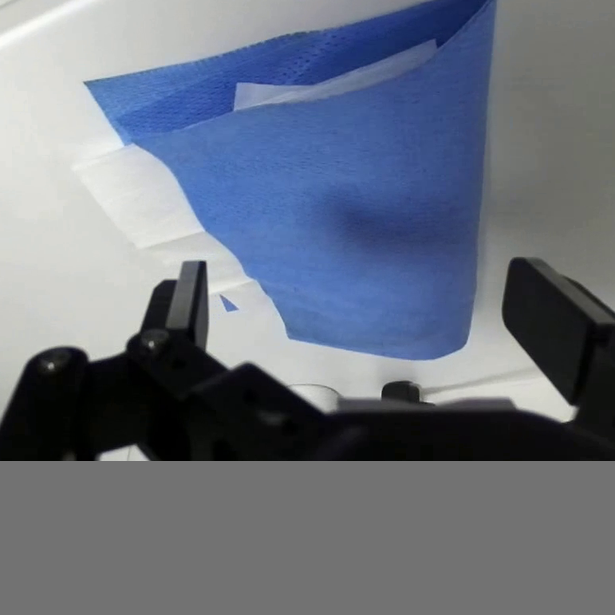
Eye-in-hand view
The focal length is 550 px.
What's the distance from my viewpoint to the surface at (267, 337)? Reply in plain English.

From where the picture was taken, the surface at (267, 337) is about 51.7cm away.

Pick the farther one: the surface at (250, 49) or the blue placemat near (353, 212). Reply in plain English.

Of the surface at (250, 49) and the blue placemat near (353, 212), the more remote from the camera is the blue placemat near (353, 212).

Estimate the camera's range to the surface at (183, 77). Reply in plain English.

From where the picture was taken, the surface at (183, 77) is about 26.1cm away.

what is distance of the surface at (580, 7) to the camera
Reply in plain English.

From the viewpoint of this photo, the surface at (580, 7) is 25.1cm away.

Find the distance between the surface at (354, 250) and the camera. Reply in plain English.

In camera coordinates, the surface at (354, 250) has a depth of 34.8cm.

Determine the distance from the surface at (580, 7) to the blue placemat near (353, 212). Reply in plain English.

distance from the surface at (580, 7) to the blue placemat near (353, 212) is roughly 14.7cm

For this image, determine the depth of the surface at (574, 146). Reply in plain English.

The surface at (574, 146) is at a depth of 32.4cm.

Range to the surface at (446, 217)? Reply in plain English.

The camera sees the surface at (446, 217) at a depth of 33.2cm.

